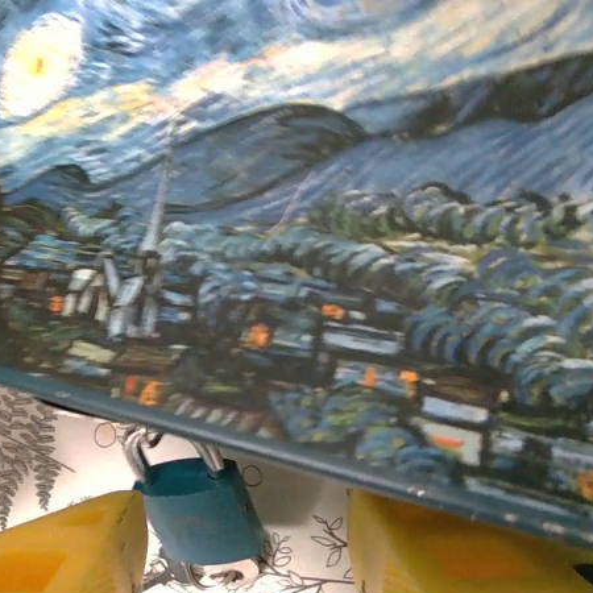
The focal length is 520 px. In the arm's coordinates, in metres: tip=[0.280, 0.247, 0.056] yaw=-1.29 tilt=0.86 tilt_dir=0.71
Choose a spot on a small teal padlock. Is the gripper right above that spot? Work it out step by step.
Small teal padlock: at (198, 506)
Spot straight below the gripper: (321, 504)
Error right in the picture ≈ -0.016 m
Error up in the picture ≈ 0.001 m
Picture right, in the arm's axes = (cos(yaw), sin(yaw)) = (cos(-1.29), sin(-1.29)) = (0.277, -0.961)
Picture up, in the arm's axes = (-sin(yaw), cos(yaw)) = (0.961, 0.277)
Move = error right × picture right + error up × picture up = -0.016 × (0.277, -0.961) + 0.001 × (0.961, 0.277) = (-0.003, 0.016) m
Target = tip + move = (0.280, 0.247) + (-0.003, 0.016) = (0.277, 0.263) m
Length of the move = √((-0.003)² + 0.016²) = 0.016 m
Lined up (within 0.02 m)? 0.016 < 0.02, so yes
